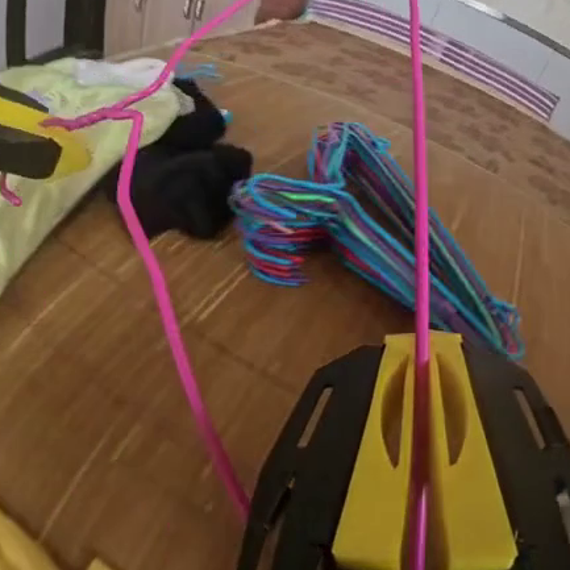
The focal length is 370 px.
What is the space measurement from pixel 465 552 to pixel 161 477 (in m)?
0.305

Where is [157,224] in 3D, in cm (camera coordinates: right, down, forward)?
(-16.7, -7.8, 48.4)

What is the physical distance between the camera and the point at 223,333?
40.1 centimetres

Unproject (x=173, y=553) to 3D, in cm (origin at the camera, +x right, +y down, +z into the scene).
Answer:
(-10.8, 20.1, 25.1)

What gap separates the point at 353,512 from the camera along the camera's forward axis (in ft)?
0.200

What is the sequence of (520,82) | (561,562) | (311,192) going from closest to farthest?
(561,562), (311,192), (520,82)

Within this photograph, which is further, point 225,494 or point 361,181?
point 361,181

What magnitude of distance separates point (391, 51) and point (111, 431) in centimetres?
185.6

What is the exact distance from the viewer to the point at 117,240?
18.75 inches

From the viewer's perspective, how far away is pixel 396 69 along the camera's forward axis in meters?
1.342

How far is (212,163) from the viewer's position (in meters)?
0.492

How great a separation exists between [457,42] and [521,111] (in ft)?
1.501

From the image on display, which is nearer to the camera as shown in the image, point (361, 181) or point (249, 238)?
point (249, 238)

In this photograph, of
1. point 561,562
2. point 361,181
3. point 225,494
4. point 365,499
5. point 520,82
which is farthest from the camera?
point 520,82

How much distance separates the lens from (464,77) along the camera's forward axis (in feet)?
4.926

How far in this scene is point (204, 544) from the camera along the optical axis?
0.259 meters

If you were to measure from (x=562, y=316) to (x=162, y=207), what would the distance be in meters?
0.631

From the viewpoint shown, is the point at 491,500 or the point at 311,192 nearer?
the point at 491,500

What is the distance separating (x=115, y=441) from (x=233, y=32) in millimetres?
1549

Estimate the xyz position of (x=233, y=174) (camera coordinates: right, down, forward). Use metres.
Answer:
(-0.076, -0.150, 0.518)

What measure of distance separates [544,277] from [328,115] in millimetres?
614

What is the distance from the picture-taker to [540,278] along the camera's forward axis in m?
0.557

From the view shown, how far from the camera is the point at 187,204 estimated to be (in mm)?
469
